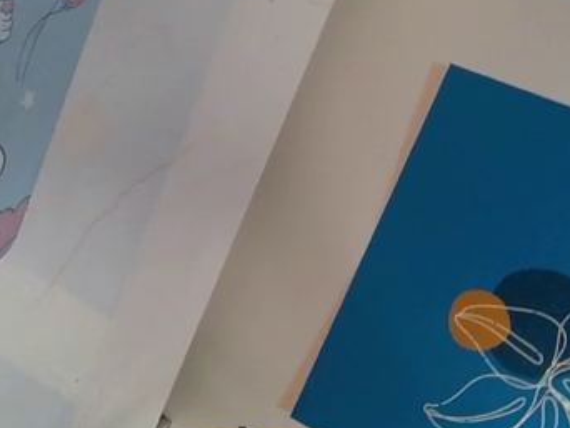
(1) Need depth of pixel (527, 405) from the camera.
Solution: 66.6cm
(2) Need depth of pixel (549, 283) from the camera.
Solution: 66.0cm
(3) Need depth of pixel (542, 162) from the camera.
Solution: 66.1cm
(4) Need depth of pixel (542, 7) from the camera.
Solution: 66.0cm
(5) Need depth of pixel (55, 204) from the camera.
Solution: 35.9cm
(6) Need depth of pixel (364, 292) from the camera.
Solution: 70.5cm
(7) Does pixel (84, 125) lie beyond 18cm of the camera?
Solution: yes
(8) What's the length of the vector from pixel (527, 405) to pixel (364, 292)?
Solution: 19.5cm
